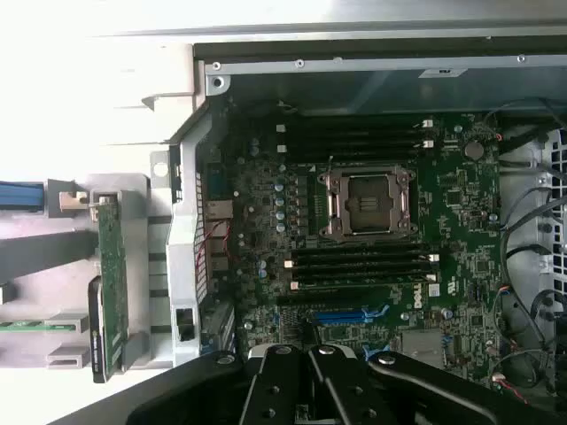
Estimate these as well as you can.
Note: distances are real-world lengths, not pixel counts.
* **pixel column 223, row 201 to pixel column 469, row 212 dist:** 25 cm.
* **distance between pixel column 388, row 21 and pixel column 350, row 219:** 22 cm.
* **estimated depth of pixel column 469, row 212:** 36 cm.
* **foreground pick, pixel column 30, row 174 vs pixel column 543, row 96:** Pixel column 543, row 96.
* **pixel column 388, row 21 depth value:** 37 cm.
